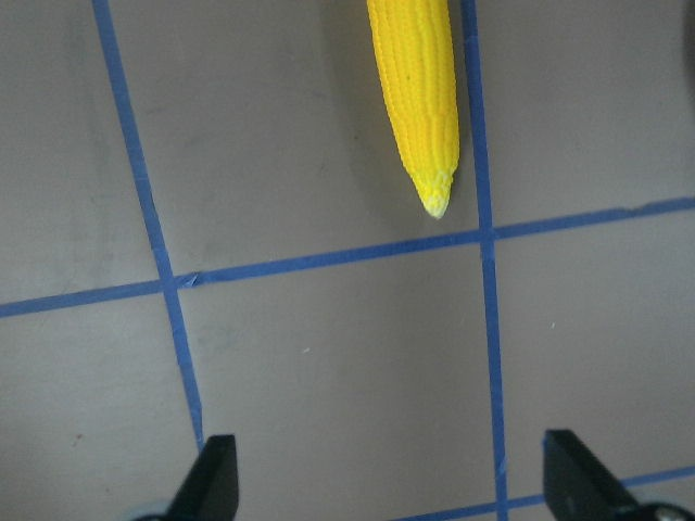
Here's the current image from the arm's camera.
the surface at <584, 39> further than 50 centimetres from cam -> No.
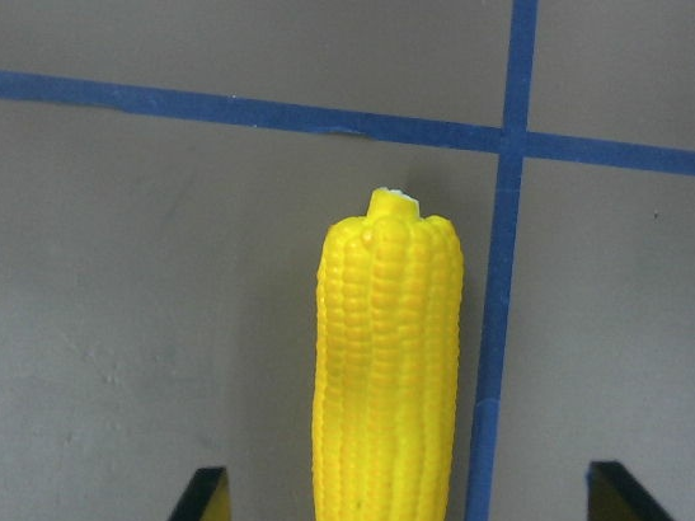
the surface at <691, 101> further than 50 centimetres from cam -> No.
